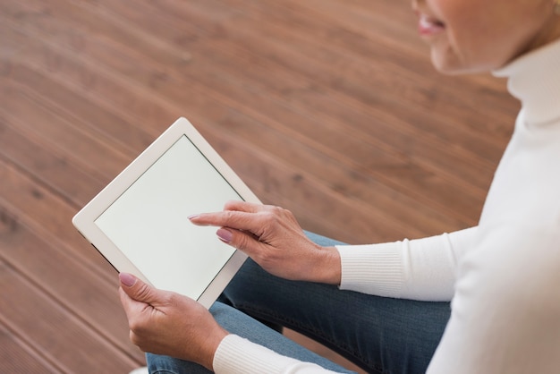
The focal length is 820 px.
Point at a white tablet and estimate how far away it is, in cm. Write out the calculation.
Location: (164, 215)
Opposite edges: (165, 288), (180, 118)
Span in pixels = √((180 − 165)² + (288 − 118)²) = 171 px
Real span ≈ 20.5 cm
Depth = focal length × real span ÷ span in pixels = 820 × 20.5 ÷ 171 = 98.3 cm
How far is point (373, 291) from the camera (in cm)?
100.1
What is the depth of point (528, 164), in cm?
76.4
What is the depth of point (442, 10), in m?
0.727
